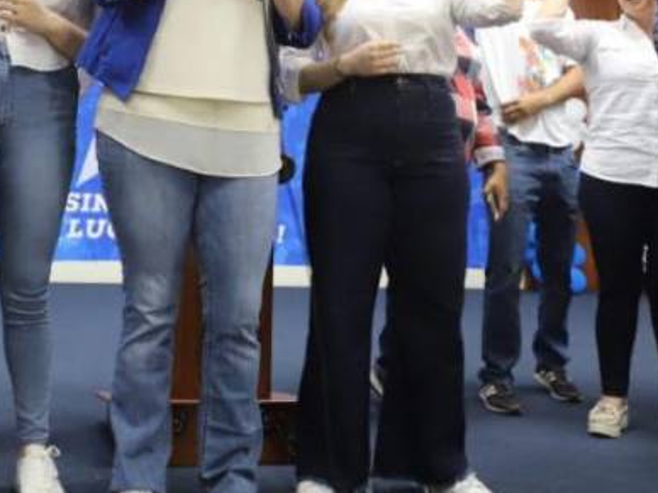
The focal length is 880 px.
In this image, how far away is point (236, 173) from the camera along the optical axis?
158 centimetres

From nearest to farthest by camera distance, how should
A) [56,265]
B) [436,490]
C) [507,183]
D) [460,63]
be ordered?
[436,490]
[460,63]
[507,183]
[56,265]

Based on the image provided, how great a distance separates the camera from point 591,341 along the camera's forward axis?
441 centimetres

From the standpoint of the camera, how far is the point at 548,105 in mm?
3077

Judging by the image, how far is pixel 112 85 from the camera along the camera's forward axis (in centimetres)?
152

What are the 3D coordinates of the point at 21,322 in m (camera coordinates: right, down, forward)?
(-0.61, 0.15, 1.68)

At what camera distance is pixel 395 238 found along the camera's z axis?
181cm

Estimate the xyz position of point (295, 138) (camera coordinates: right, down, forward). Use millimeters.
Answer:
(-275, -841, 6789)

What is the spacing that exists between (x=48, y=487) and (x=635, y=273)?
5.83ft

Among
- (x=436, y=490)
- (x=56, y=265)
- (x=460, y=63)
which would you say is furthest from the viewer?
(x=56, y=265)

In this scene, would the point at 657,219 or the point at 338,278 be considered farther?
the point at 657,219

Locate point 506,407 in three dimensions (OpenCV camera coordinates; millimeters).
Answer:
(526, 491, 2854)

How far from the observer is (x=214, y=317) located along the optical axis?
1.62 m

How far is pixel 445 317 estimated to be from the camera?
1827 millimetres

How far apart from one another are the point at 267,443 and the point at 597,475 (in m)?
0.78

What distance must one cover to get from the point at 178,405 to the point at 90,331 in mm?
2173

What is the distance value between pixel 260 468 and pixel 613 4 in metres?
6.70

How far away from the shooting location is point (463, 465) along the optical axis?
190 centimetres

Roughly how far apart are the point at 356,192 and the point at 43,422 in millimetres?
784

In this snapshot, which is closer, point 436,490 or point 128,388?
point 128,388

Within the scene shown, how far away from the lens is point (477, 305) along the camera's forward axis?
5.82 meters

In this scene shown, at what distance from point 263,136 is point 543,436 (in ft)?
4.58
